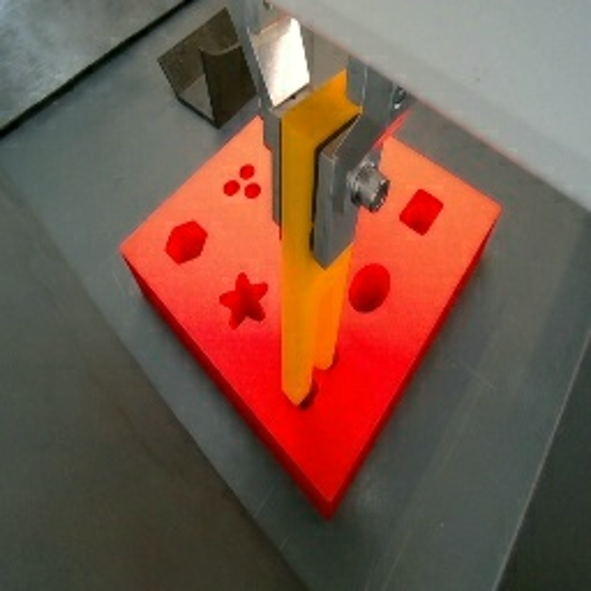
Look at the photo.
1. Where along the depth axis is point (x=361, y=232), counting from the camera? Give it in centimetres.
About 29.4 cm.
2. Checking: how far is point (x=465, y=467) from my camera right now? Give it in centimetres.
About 25.9 cm.
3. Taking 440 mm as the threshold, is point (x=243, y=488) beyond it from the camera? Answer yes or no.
No.
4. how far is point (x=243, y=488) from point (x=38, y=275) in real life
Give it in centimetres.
About 23.2 cm.
